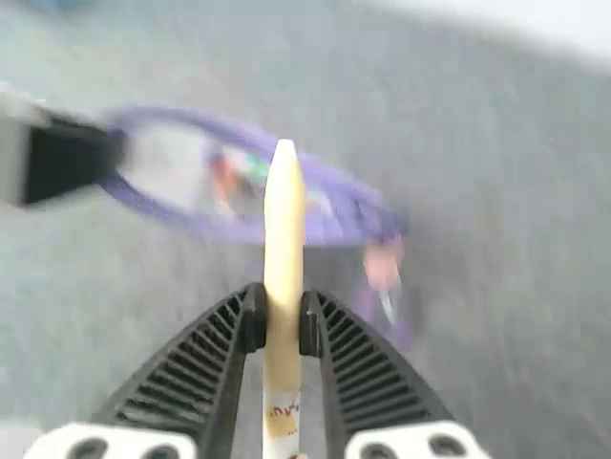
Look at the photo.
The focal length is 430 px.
Q: Is the camera more than 7.9 cm away from the cream-coloured pen at pixel 284,220?
A: yes
Q: If I'm looking through this camera, how far away is the spot at 550,114?
A: 41.9 cm
Q: How far does the spot at 13,49 lie from the point of view of this shot?
A: 51.9 cm
Q: Check which of the spot at 212,397 and the spot at 357,291 is farther from the camera.
A: the spot at 357,291
